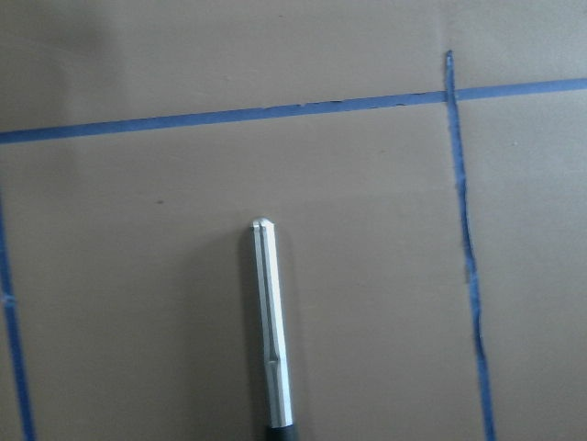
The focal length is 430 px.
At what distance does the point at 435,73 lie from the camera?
1.183 feet

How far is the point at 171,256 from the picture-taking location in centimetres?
35.4

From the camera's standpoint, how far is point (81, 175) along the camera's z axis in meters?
0.348

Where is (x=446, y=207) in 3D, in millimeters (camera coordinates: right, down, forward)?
(130, -13, 365)

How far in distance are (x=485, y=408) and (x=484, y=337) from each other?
62 millimetres

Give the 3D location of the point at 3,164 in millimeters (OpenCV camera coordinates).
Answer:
(-236, -47, 345)

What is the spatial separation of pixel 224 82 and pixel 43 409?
0.308 m

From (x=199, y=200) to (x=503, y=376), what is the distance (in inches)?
11.91

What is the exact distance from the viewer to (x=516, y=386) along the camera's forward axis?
0.373 metres

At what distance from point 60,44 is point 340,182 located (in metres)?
0.254

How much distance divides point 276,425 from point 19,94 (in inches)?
13.59

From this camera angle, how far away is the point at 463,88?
36.2 cm

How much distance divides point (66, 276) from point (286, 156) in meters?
0.205

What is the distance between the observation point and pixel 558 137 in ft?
1.207

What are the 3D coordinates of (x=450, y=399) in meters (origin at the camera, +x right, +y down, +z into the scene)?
(0.136, 0.153, 0.369)

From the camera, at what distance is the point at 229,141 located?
354mm

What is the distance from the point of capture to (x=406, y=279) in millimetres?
365

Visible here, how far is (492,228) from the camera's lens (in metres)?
0.367
